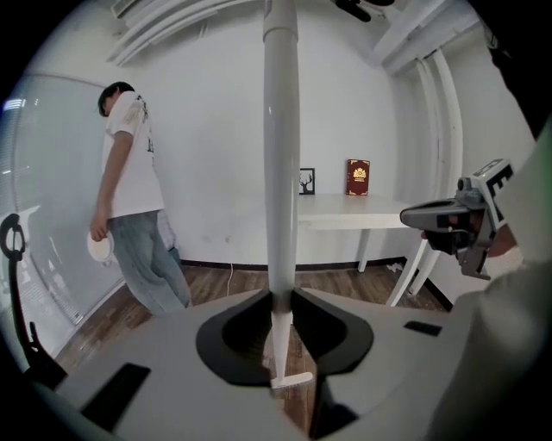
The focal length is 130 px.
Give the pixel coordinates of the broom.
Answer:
(279,164)

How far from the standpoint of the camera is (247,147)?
0.900 meters

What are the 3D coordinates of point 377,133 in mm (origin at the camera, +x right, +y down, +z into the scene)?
(799, -708, 778)

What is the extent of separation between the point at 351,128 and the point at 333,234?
2.884ft

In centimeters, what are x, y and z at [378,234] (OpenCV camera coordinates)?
(95.7, 12.6, 106.4)

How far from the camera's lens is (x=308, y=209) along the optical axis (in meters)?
0.515

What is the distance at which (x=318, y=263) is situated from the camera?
1191mm

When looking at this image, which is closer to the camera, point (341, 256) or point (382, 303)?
point (382, 303)

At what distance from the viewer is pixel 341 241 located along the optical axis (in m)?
1.102

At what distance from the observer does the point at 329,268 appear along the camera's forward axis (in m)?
1.204

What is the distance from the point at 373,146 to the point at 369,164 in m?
0.162

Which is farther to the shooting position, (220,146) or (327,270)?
(327,270)

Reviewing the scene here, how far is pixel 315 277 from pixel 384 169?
3.735 ft

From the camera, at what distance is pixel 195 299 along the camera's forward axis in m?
0.910

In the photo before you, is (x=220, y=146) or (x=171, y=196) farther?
(x=171, y=196)

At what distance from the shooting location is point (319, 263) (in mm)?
1193

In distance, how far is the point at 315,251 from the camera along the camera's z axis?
1149 mm

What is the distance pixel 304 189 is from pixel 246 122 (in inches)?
26.82
